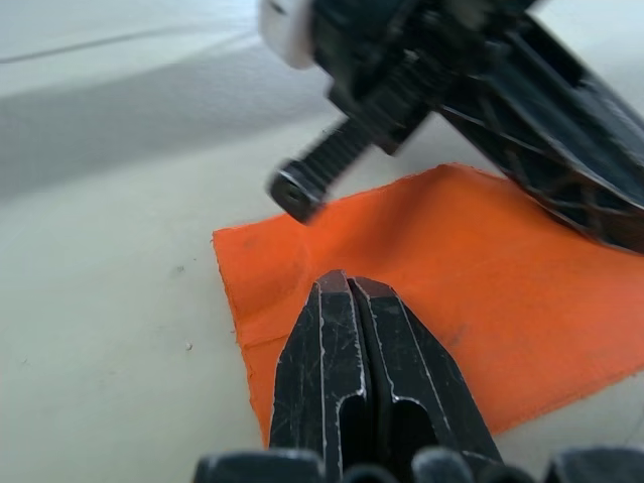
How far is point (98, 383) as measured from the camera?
0.096m

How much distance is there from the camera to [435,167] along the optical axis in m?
0.124

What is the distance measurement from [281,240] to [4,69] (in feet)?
0.549

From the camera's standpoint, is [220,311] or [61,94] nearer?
[220,311]

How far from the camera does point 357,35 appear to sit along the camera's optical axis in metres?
0.087

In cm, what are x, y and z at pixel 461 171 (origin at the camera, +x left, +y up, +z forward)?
(-4.5, 2.2, 12.7)

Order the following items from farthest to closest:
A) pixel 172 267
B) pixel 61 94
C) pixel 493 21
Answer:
pixel 61 94, pixel 172 267, pixel 493 21

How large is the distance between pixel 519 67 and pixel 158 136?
12.2cm

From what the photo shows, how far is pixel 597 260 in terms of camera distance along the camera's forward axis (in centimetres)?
10.6

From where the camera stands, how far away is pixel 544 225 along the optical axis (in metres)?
0.113

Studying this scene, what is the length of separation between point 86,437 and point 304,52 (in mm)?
105

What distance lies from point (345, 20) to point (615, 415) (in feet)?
0.349

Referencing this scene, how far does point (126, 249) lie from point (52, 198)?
0.038 metres

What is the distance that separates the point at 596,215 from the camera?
104mm

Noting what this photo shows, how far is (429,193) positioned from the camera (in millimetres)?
124

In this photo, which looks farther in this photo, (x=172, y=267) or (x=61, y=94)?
(x=61, y=94)

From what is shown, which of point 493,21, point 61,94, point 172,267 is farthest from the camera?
point 61,94

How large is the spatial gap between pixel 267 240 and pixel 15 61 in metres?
0.166

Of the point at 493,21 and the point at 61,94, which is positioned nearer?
the point at 493,21

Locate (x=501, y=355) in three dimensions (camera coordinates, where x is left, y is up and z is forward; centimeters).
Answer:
(-4.4, -2.8, 9.6)

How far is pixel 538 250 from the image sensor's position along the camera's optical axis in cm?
10.9

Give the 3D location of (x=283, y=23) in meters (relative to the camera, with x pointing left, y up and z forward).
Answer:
(0.009, 0.053, 0.095)

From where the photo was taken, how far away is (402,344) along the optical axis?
6.7 cm
